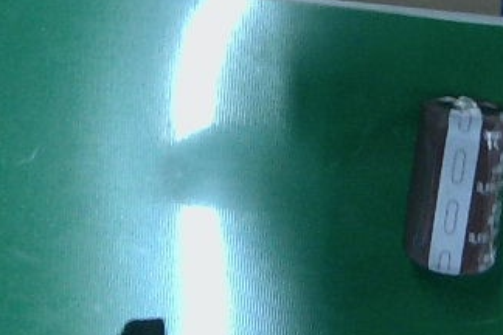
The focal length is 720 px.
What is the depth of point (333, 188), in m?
0.25
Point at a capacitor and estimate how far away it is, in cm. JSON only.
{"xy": [466, 134], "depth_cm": 22.7}
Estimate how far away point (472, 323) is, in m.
0.25
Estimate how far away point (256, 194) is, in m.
0.25
